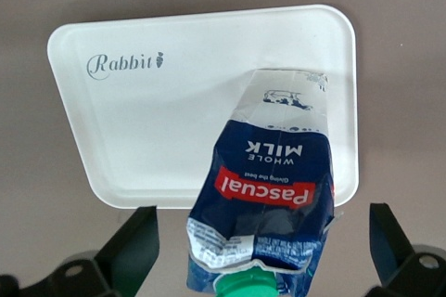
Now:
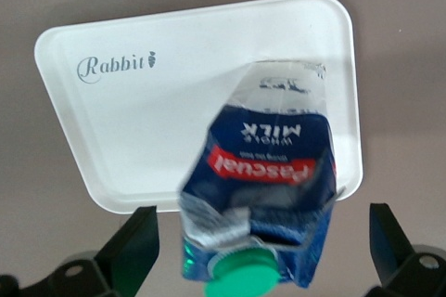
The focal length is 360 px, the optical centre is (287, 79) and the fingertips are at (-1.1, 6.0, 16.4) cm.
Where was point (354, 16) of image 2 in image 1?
[358, 28]
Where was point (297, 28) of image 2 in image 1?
[301, 37]
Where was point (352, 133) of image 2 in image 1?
[350, 144]
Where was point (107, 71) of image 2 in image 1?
[115, 69]
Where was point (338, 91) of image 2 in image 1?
[339, 101]
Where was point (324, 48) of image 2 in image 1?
[326, 59]
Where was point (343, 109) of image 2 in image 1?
[342, 119]
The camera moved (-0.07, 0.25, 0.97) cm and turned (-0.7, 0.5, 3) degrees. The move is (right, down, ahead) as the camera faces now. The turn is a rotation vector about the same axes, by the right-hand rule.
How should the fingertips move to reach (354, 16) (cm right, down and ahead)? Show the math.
In image 1: (358, 28)
Lens distortion: small
Corrected for the turn = (358, 28) rotated by (0.7, -0.5, -3) degrees = (352, 20)
Shift in y = 20 - 16 = 4 px, too small to triangulate
Depth ~ 31.9 cm
Right of the camera = (x - centre x) * depth / focal length = (354 - 287) * 31.9 / 360 = 5.9 cm
Down from the camera = (y - centre y) * depth / focal length = (16 - 79) * 31.9 / 360 = -5.6 cm
From the fingertips = (right, down, depth) - fingertips = (5.9, -5.6, 31.9) - (-1.1, 6.0, 16.4) = (7.0, -11.6, 15.5) cm
Is that point where the fingertips would close? no
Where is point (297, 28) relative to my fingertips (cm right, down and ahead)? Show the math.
In image 1: (301, 37)
Lens distortion: small
Corrected for the turn = (301, 37) rotated by (0.7, -0.5, -3) degrees = (296, 32)
Shift in y = 32 - 28 = 4 px, too small to triangulate
Depth ~ 31.9 cm
Right of the camera = (x - centre x) * depth / focal length = (297 - 287) * 31.9 / 360 = 0.9 cm
Down from the camera = (y - centre y) * depth / focal length = (28 - 79) * 31.9 / 360 = -4.5 cm
From the fingertips = (right, down, depth) - fingertips = (0.9, -4.5, 31.9) - (-1.1, 6.0, 16.4) = (2.0, -10.5, 15.5) cm
Is that point where the fingertips would close? no
